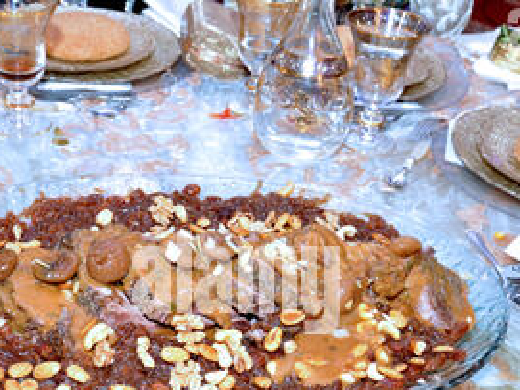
sensor-to-stemmed wine glass seen at (380,62) distance:
1.179 m
depth excess of the point at (484,77) over the point at (354,365):
0.512 m
estimated depth of the point at (2,339):
0.886 m
lens-to-point at (204,279) distance:
0.907 m
true distance the stemmed wine glass seen at (380,62) to the point at (354,365):
0.411 m
